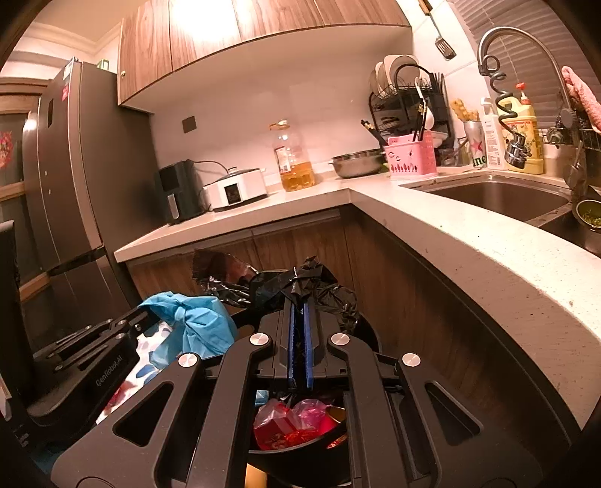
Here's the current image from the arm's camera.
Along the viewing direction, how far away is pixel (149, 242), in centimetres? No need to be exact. 74cm
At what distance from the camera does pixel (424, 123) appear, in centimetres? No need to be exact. 50cm
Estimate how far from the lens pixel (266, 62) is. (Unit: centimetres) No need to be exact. 96cm
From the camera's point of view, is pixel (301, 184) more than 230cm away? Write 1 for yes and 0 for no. 0
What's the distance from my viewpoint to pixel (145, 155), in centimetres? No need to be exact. 106cm
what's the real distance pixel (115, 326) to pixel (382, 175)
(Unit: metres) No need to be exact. 0.93m
